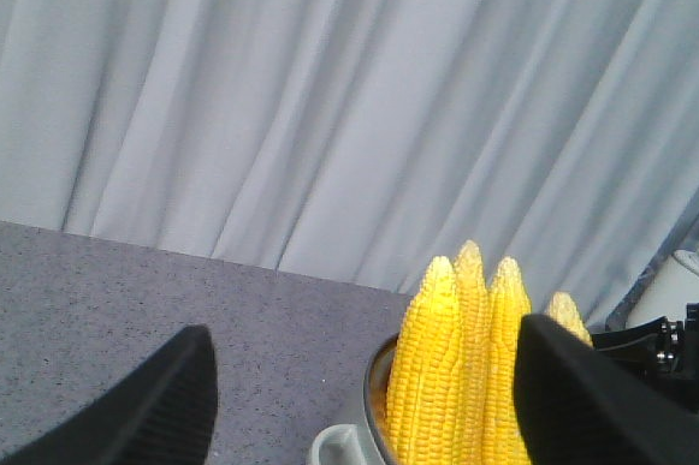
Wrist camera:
Robot, how far are your fingertips from the corn at (431,405) (m)?
roughly 0.249 metres

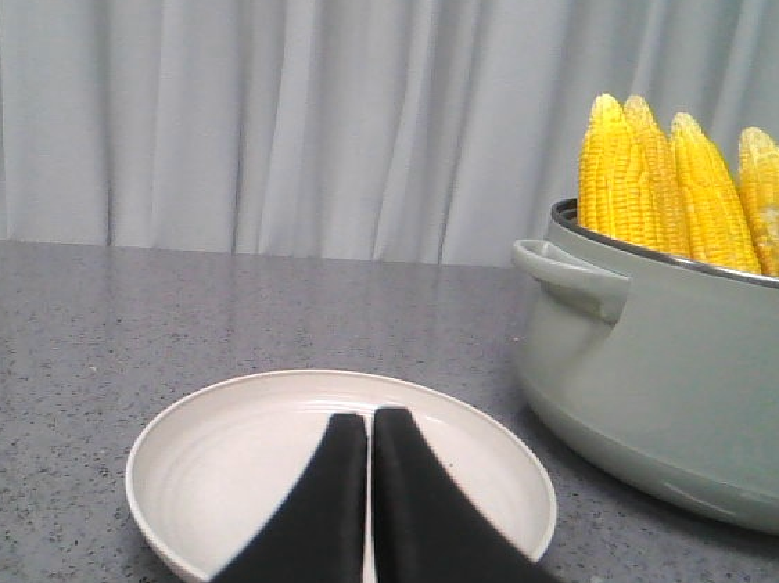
Robot, how far are your fingertips from the white plate at (246,459) (m)?
roughly 0.249 metres

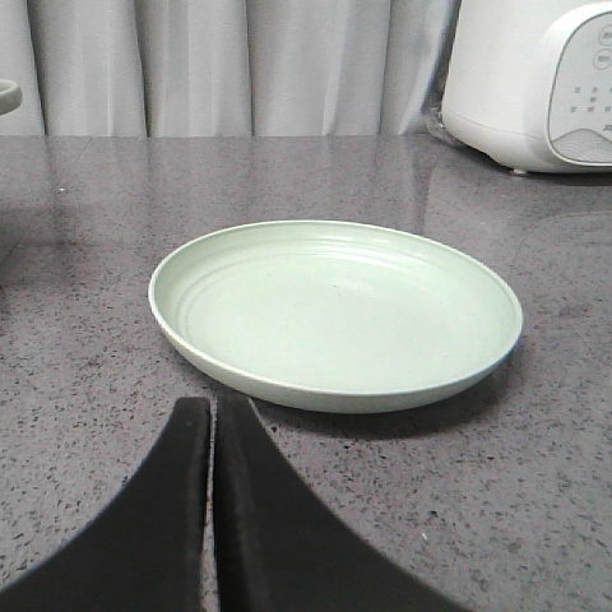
Robot, how far are your fingertips from the green plate at (335,313) (m)?
roughly 0.256 metres

